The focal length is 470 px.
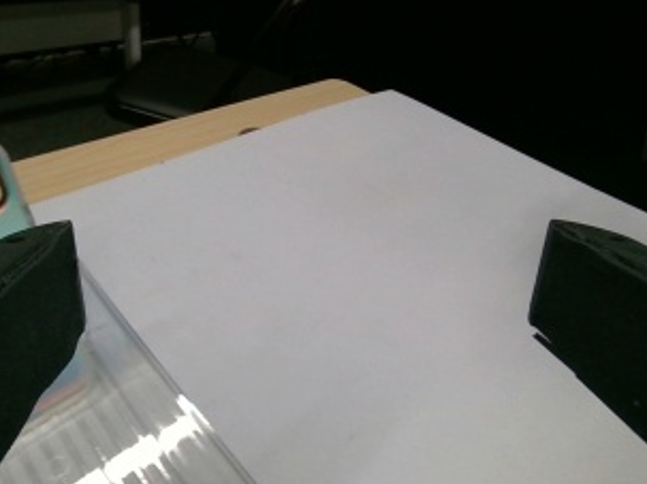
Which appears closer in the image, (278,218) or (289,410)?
(289,410)

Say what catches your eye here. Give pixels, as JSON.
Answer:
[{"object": "clear ribbed rack", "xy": [135, 450]}]

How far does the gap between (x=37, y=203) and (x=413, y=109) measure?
0.483m

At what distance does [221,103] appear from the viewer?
0.885m

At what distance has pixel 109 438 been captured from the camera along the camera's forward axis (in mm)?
242

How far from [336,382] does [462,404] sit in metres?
0.084

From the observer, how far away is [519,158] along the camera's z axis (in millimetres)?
604

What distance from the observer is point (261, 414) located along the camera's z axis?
27.4 cm

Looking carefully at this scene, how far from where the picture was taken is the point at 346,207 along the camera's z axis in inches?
17.53

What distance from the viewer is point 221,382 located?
283 mm

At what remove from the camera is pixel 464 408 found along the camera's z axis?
311 millimetres

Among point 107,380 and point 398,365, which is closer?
point 107,380

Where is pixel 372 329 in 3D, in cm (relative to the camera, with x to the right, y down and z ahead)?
(3.5, 6.4, 34.3)

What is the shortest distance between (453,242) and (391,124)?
21.9 centimetres

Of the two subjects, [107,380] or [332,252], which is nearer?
[107,380]

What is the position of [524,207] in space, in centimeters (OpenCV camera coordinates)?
(21.2, -3.7, 51.5)

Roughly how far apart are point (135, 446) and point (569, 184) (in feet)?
1.790

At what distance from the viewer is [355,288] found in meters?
0.370
